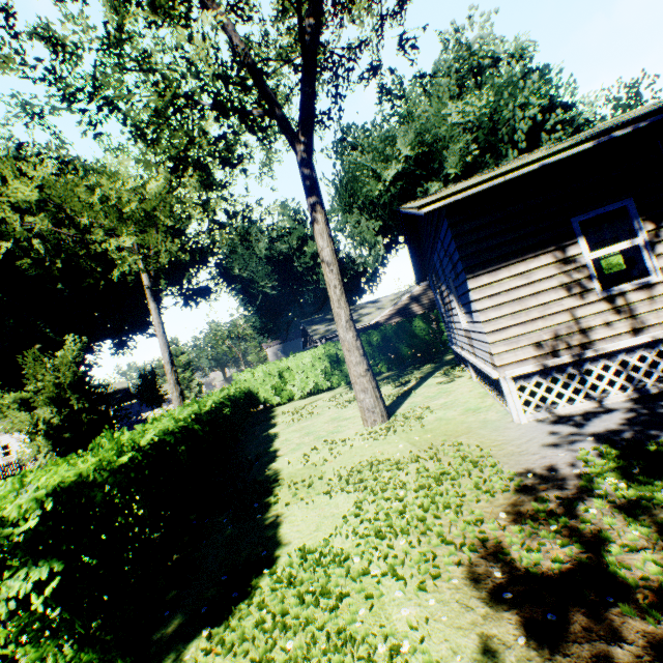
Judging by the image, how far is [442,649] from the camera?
8.76ft

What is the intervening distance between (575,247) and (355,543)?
650 centimetres

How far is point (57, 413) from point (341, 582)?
929 cm

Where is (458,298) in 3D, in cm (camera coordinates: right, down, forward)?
(338, -87, 883)

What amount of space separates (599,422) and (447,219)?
4619 millimetres

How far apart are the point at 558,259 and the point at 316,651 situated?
7103 mm

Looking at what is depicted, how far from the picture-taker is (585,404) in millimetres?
6422

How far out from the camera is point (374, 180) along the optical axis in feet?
87.2

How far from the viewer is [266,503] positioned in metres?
6.66

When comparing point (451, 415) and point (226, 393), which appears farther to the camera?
point (226, 393)

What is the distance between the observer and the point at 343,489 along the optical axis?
6.10 m

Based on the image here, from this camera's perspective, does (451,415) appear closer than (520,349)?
No

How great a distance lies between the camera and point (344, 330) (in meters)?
10.1

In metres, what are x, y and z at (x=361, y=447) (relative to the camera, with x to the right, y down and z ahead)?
(0.74, 2.91, 8.34)

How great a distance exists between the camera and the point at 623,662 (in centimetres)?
221

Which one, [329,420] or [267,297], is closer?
[329,420]

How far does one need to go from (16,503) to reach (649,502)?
5943 millimetres

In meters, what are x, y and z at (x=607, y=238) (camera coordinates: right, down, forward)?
(12.28, -4.12, 14.74)

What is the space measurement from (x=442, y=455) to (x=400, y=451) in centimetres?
112

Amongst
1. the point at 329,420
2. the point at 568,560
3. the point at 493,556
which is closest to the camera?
the point at 568,560

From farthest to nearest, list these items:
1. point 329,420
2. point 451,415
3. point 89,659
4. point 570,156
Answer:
1. point 329,420
2. point 451,415
3. point 570,156
4. point 89,659

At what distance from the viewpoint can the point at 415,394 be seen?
491 inches

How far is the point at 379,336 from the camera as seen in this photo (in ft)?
68.7
